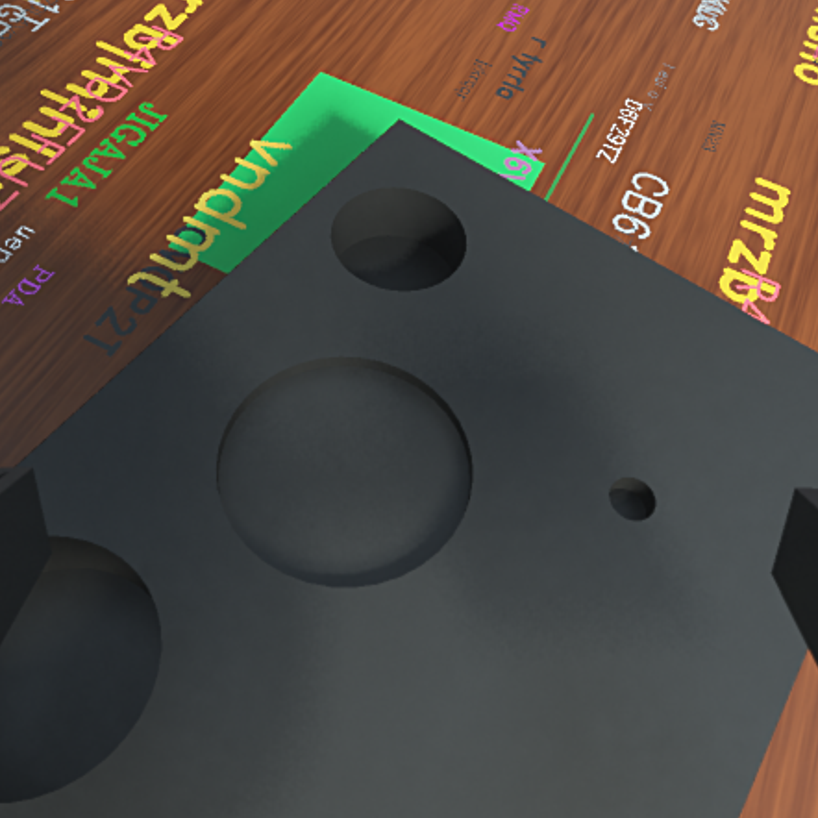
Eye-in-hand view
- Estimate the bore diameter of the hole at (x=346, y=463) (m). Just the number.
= 0.045
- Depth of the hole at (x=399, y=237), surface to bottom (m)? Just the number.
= 0.015
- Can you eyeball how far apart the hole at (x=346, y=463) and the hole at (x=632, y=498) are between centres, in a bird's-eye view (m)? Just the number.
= 0.051
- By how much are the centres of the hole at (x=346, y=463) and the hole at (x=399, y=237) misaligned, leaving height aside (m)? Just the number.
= 0.054
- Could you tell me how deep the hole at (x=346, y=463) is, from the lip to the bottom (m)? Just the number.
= 0.003
